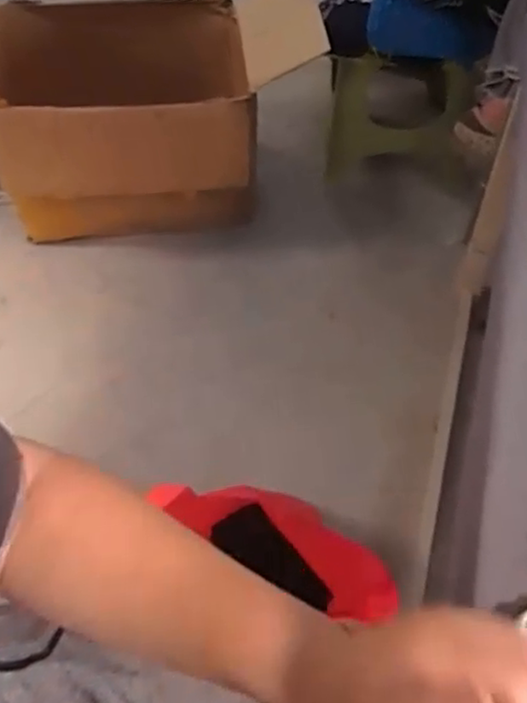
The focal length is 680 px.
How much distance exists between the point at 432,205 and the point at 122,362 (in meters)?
0.961

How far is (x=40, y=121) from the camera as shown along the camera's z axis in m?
1.270

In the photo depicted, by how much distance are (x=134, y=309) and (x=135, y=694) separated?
99.2cm

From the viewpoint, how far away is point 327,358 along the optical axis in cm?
143.9

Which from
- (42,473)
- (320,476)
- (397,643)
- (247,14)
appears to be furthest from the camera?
(247,14)

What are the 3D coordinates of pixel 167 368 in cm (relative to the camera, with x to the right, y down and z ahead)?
(-18.0, 2.3, 134.9)

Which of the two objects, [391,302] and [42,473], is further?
[391,302]

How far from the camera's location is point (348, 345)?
146.3cm

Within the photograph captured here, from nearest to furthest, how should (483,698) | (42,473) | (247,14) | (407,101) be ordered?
(483,698)
(42,473)
(247,14)
(407,101)

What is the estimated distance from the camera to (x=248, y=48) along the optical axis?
1376 mm

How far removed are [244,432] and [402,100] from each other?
1.120 metres

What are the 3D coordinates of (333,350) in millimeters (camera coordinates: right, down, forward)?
(151, -11, 1453)

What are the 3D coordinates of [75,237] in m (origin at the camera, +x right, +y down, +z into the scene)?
(-0.420, -0.265, 1.555)

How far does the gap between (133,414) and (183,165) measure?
0.486 meters

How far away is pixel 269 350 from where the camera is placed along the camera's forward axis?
1.430 meters

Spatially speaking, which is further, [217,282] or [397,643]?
[217,282]

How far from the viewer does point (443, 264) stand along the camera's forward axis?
152.7 centimetres

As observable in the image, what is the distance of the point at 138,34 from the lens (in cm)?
146.7

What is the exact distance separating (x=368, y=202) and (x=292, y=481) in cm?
88.5

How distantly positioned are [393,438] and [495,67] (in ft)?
2.288

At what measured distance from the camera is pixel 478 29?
46.84 inches

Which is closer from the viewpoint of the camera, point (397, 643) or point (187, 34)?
point (397, 643)

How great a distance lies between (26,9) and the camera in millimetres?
1434
